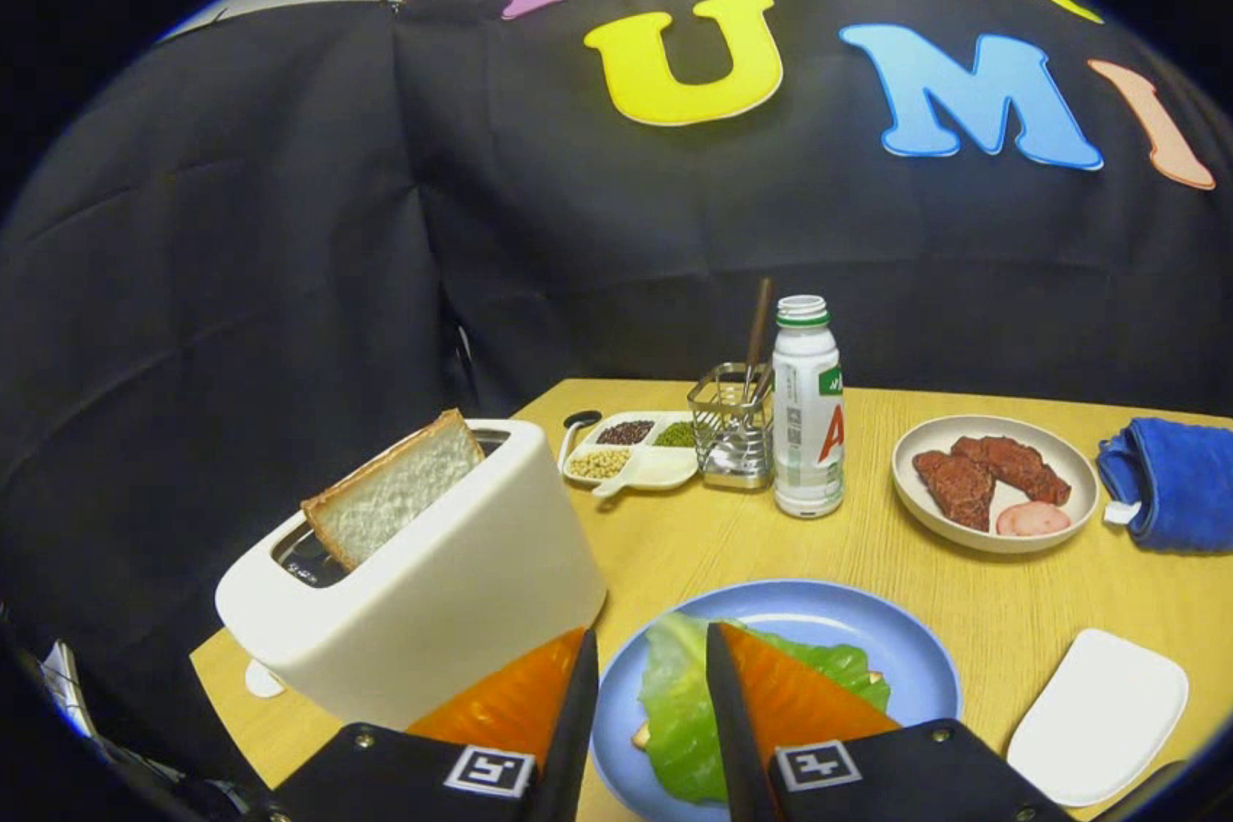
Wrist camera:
Question: If the image were flipped vertically, which would be further left, the white bottle near <806, 411> or the white toaster?
(a) the white toaster
(b) the white bottle
Answer: a

Question: If this photo were mirrored top-to-bottom, would the white bottle near <806, 411> appear on the left or right of the white toaster?
(a) right
(b) left
Answer: a

Question: Ranked by vertical place in the image, with rank 1 nearest the top edge, which of the white toaster or the white bottle near <806, 411> has the lower-numbered rank?
(a) the white toaster
(b) the white bottle
Answer: b

